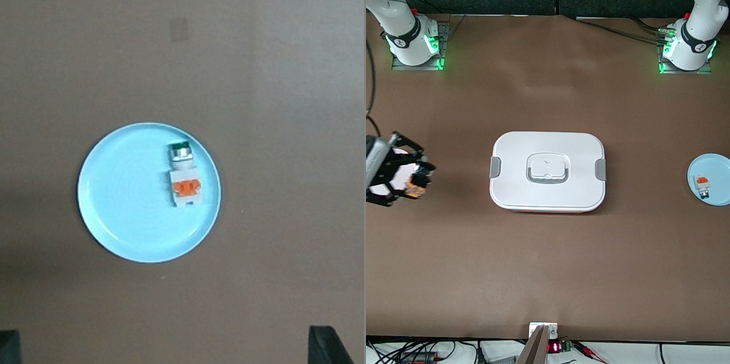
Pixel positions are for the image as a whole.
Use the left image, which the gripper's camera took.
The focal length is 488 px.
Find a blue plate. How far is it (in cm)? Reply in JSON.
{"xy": [126, 206], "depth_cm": 64.3}
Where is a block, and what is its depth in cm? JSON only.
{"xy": [185, 177], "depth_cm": 61.5}
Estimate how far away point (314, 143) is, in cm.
64.4
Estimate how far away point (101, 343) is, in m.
0.67
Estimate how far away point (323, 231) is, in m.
0.66
